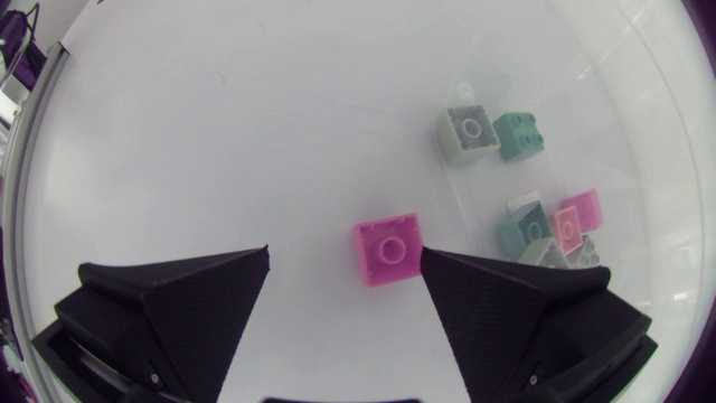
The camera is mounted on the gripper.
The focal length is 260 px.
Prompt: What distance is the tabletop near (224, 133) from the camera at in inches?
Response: Around 5.8 inches.

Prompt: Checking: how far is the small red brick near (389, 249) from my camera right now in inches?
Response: Around 4.7 inches.

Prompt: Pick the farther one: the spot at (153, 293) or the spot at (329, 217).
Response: The spot at (329, 217).

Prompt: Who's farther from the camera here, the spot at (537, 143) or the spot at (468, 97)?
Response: The spot at (468, 97).

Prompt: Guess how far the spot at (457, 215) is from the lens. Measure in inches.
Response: Around 5.8 inches.

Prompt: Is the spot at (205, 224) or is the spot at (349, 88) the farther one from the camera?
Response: The spot at (349, 88).

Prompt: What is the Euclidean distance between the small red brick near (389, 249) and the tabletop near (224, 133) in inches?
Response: Around 4.8 inches.

